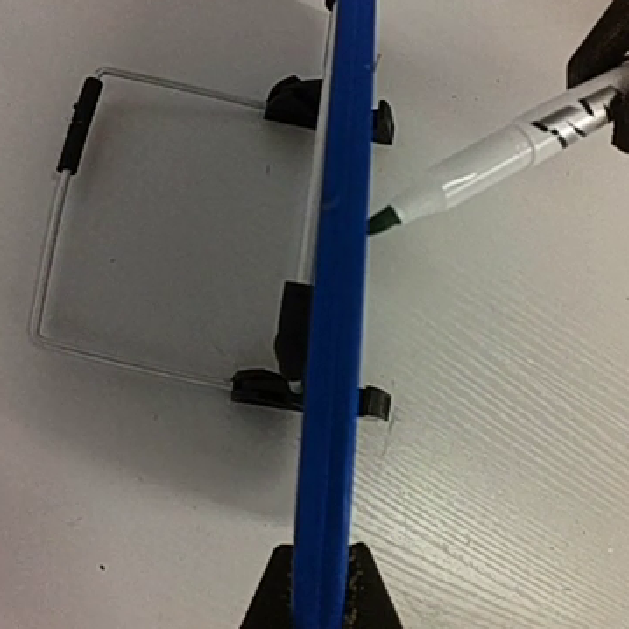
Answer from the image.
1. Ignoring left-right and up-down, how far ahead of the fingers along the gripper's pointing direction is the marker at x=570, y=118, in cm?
Approximately 4.6 centimetres
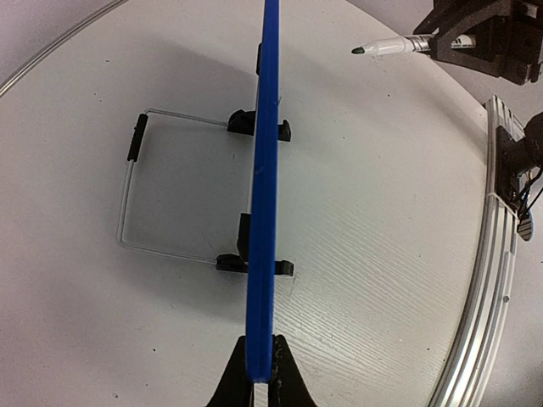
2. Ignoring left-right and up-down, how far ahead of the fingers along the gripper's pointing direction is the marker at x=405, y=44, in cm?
Approximately 9.2 centimetres
